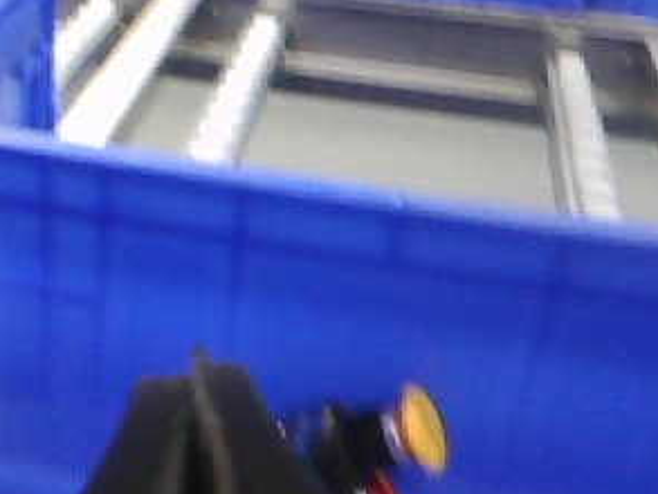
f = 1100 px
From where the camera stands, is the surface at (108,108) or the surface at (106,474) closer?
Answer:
The surface at (106,474) is nearer.
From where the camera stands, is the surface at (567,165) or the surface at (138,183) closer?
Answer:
The surface at (138,183) is nearer.
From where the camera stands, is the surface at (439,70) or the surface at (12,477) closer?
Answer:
The surface at (12,477) is nearer.
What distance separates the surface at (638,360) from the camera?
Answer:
I'd estimate 51.3 centimeters.
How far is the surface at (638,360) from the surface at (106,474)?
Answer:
Around 44.8 centimeters, point to point.
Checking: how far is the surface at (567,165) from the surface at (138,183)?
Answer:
Estimated: 51.1 centimeters.
